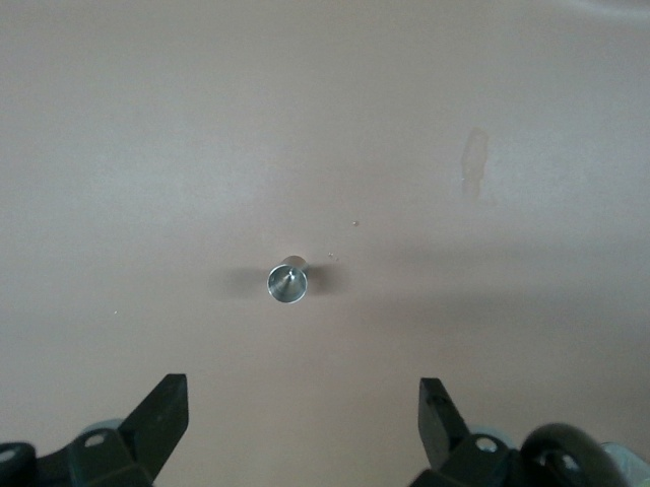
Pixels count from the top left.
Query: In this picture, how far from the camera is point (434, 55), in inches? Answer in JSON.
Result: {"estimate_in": 22.4}
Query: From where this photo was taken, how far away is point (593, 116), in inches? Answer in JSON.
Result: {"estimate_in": 23.0}
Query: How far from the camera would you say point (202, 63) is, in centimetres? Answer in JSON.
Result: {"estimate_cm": 56.6}
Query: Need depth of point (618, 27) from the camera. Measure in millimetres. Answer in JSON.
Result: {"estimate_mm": 572}
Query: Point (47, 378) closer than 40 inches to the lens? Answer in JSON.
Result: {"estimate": true}
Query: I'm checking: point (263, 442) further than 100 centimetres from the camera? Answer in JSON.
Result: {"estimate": false}
